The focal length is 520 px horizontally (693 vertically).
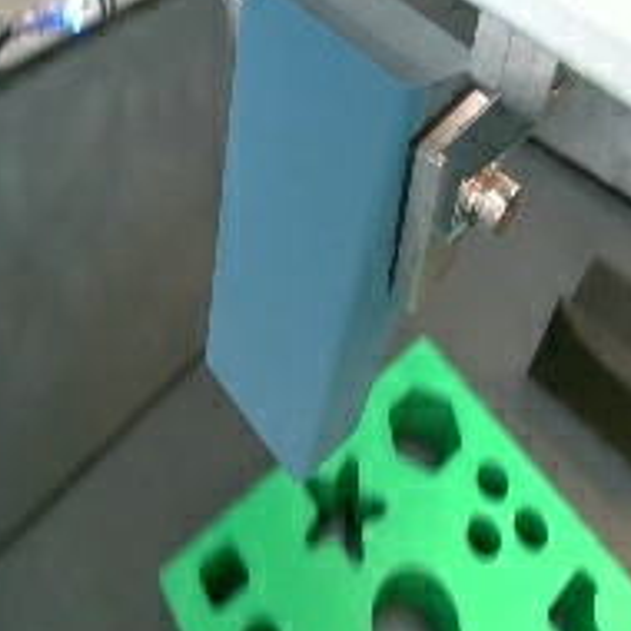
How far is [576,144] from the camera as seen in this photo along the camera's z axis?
0.578 m

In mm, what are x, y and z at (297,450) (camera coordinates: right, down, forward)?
(-6, 31, 159)

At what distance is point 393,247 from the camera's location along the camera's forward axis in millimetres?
129

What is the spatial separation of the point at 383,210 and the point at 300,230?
2.3 cm

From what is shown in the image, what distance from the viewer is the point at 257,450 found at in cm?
41.5

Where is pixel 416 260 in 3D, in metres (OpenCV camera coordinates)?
(0.024, -0.010, 0.124)

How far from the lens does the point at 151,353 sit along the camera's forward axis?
428 mm

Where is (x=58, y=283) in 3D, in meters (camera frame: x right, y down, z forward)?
(-0.194, -0.018, 0.387)

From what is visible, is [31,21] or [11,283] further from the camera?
[31,21]

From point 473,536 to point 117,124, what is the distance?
352mm

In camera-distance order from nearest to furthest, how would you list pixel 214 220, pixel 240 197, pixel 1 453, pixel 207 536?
1. pixel 240 197
2. pixel 207 536
3. pixel 1 453
4. pixel 214 220

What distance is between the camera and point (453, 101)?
11.3cm

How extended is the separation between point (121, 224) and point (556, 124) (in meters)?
0.476

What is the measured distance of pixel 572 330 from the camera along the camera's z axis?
40.0 cm

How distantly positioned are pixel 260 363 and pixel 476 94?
3.28 inches

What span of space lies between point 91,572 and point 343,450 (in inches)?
7.50

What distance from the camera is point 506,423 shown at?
0.431m

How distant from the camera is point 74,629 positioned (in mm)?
348

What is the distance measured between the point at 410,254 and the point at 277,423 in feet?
0.205

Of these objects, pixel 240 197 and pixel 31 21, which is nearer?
pixel 240 197

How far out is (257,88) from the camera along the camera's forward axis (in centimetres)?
12.7

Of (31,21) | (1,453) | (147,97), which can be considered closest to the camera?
(1,453)

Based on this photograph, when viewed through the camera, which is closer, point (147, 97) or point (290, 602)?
point (290, 602)
